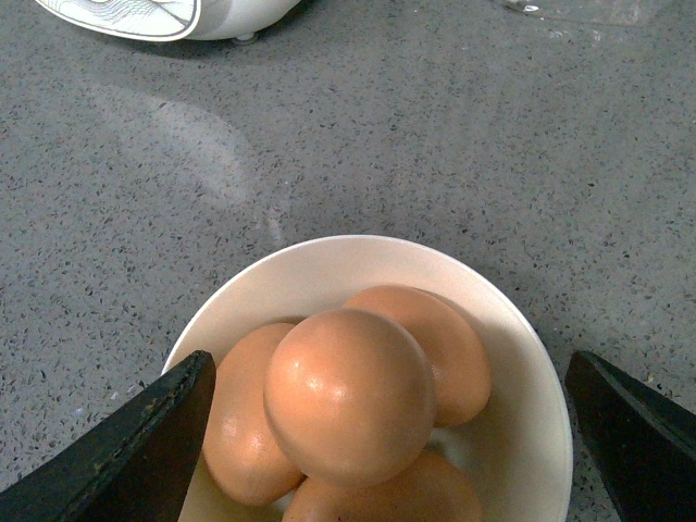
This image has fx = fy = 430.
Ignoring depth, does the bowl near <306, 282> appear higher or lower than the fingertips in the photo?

In the photo, the bowl near <306, 282> appears higher than the fingertips.

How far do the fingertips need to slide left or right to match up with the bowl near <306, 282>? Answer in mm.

Roughly 23mm left.

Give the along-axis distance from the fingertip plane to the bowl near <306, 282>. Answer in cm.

The bowl near <306, 282> is 5.3cm ahead.

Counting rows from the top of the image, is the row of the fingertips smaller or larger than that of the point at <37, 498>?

The row number is smaller for the fingertips.

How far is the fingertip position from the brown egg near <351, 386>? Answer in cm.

Around 1.4cm to the brown egg near <351, 386>.

